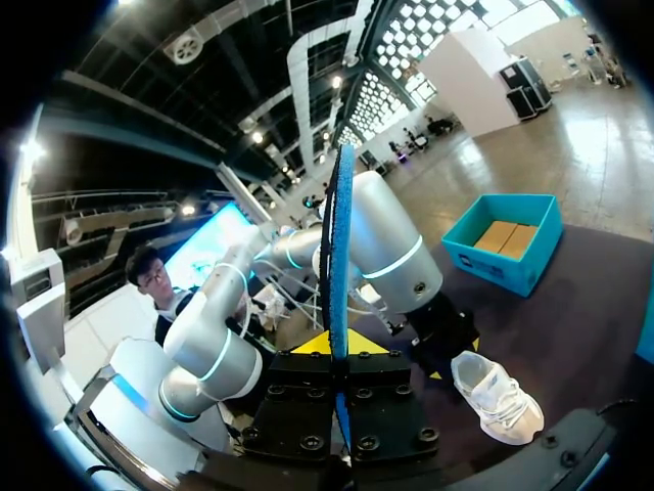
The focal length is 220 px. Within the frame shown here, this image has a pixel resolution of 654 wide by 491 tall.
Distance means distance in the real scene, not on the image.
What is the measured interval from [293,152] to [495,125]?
22.178 ft

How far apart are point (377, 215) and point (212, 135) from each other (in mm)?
6853

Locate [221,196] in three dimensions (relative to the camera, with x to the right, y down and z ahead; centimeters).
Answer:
(-408.7, -185.7, 634.6)

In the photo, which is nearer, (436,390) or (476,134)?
(436,390)

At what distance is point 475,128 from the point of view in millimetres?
4344

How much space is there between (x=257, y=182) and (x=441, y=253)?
24.850ft

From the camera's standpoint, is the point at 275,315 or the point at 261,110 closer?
the point at 275,315

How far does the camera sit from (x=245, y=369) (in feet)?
1.009

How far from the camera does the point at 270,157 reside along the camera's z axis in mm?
7125

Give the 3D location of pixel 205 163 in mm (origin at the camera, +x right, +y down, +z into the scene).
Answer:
(-3997, -2605, 5048)

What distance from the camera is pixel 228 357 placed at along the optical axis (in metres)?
0.294

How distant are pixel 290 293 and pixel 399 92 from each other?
7.649m

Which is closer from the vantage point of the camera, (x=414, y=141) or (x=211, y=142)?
(x=211, y=142)

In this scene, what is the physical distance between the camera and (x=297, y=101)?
206.31 inches

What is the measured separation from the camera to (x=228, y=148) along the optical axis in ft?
18.859

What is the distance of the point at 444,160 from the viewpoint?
496.3cm

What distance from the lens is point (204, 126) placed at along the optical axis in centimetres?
421.3

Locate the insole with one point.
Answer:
[337, 235]
